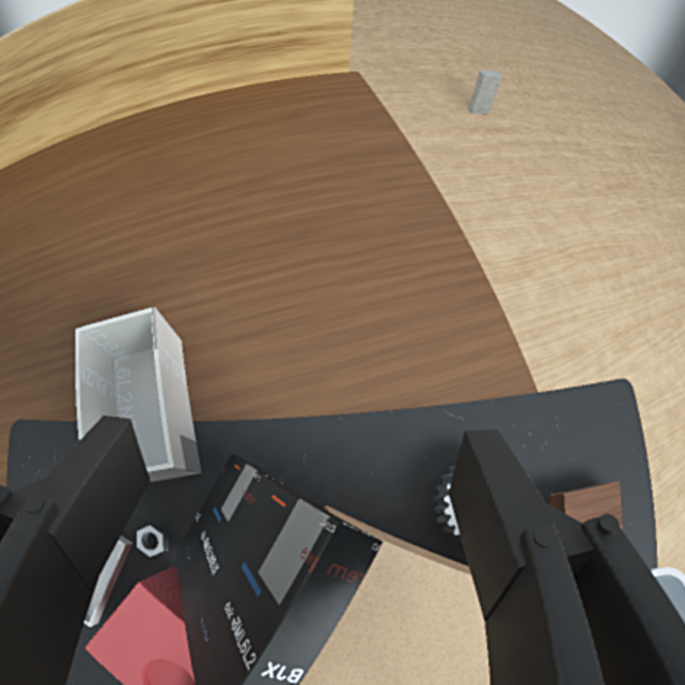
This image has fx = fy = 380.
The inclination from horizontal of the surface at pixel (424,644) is 0°.
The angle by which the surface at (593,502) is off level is 0°.
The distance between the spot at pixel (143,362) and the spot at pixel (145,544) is 11.2 centimeters.
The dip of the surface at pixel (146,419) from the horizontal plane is 0°.
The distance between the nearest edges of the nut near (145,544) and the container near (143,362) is 2.5 centimeters.
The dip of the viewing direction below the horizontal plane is 68°.
